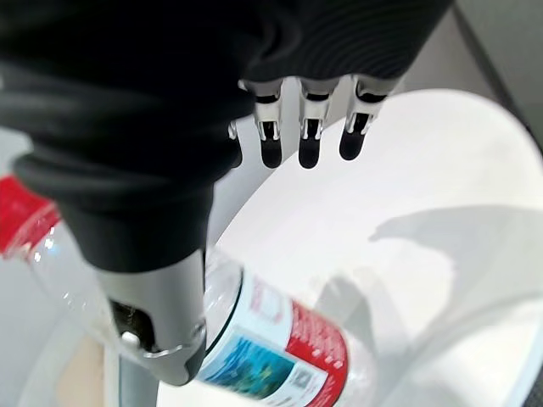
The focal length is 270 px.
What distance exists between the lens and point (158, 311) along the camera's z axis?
0.208ft

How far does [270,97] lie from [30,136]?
0.298 ft

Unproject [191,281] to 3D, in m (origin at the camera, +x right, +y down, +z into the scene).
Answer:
(-0.016, 0.016, 0.065)

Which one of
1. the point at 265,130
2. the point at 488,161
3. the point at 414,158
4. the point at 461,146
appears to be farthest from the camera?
the point at 414,158

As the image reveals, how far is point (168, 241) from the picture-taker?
5.5 cm

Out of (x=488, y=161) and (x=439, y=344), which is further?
(x=488, y=161)

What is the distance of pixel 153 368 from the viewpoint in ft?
0.256

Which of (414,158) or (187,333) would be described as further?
(414,158)

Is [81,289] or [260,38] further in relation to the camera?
[81,289]

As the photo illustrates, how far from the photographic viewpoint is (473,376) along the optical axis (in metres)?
0.132

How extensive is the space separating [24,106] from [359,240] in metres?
0.240

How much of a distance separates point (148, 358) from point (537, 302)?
179mm

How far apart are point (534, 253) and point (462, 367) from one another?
0.240 ft

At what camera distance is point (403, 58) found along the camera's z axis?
0.245 feet

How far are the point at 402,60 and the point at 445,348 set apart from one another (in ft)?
0.491

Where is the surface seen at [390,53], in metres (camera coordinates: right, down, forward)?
(0.035, -0.043, 0.071)

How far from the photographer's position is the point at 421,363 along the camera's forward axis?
0.151 metres

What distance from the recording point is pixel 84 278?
0.096 meters

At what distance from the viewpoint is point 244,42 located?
1.95 inches

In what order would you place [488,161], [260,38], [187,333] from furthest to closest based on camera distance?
1. [488,161]
2. [187,333]
3. [260,38]

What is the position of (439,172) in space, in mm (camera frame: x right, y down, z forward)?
(148, -36, 221)

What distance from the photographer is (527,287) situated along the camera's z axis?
0.137 metres

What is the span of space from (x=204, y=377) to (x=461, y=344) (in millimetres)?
134
